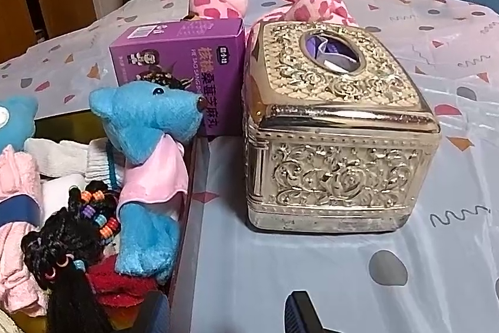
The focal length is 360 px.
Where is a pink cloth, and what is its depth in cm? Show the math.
Location: (160, 178)
Endpoints: (125, 170), (186, 168)
Apparent size = sqrt((186 - 125)**2 + (170 - 168)**2) = 61 px
Physical size ~ 3.8 cm
Depth = focal length * physical size / apparent size = 360 * 3.8 / 61 = 22.4 cm
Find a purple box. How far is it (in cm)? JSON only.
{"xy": [203, 53], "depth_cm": 29.4}
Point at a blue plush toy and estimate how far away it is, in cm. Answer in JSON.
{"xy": [147, 120], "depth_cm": 23.1}
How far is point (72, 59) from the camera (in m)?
0.578
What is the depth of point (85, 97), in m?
0.455
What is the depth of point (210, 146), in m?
0.338
